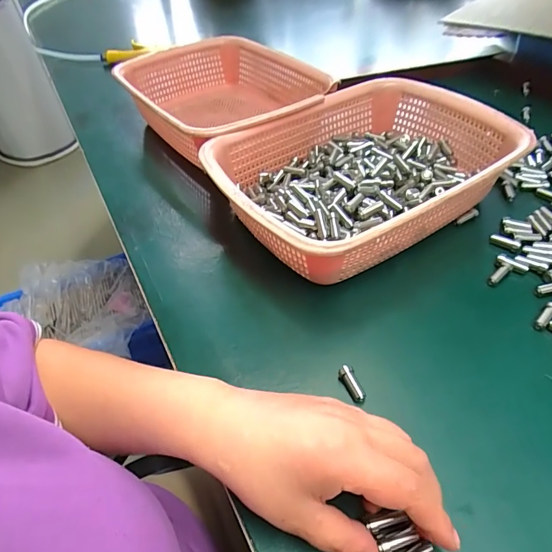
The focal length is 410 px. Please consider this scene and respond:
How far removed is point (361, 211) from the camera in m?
0.38

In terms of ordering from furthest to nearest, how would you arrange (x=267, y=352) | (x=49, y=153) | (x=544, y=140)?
(x=49, y=153) → (x=544, y=140) → (x=267, y=352)

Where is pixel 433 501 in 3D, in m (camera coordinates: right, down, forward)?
(0.080, 0.114, 0.207)

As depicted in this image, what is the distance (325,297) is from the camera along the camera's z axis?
0.36 metres

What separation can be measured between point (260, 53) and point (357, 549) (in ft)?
2.07

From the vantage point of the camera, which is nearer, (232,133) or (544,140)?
(232,133)

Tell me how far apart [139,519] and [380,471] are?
12.7 centimetres

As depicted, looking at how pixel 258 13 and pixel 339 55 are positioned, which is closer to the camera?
pixel 258 13

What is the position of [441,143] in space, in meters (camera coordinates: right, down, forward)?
(0.188, -0.151, 0.463)

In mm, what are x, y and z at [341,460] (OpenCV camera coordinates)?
(33, 92, 203)

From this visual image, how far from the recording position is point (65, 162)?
7.318 feet

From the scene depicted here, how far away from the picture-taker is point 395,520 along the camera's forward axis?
23.7cm

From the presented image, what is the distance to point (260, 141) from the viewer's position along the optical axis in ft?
1.49

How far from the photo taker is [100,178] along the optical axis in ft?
1.75

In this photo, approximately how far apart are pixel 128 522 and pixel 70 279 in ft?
3.58

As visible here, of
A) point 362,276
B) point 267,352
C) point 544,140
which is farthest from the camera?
point 544,140

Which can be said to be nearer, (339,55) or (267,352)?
(267,352)

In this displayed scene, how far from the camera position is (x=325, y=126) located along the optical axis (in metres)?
0.49

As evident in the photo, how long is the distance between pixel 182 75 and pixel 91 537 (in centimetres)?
69.0

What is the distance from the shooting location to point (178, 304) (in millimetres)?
371

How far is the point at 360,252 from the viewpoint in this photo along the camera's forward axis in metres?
0.34

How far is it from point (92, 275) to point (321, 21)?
948 millimetres

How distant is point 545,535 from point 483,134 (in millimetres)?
367
